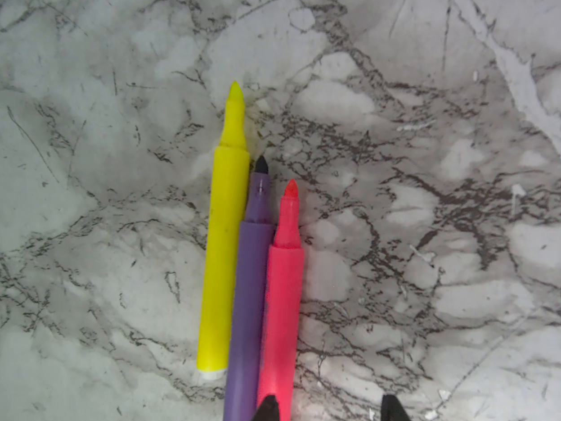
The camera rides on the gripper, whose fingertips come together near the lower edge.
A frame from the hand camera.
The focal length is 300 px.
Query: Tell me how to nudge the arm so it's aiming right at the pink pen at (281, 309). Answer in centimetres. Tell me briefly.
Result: 1.9 cm left and 0.6 cm up.
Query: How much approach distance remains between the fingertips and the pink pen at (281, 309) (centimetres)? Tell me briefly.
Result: 3.8 cm or so.
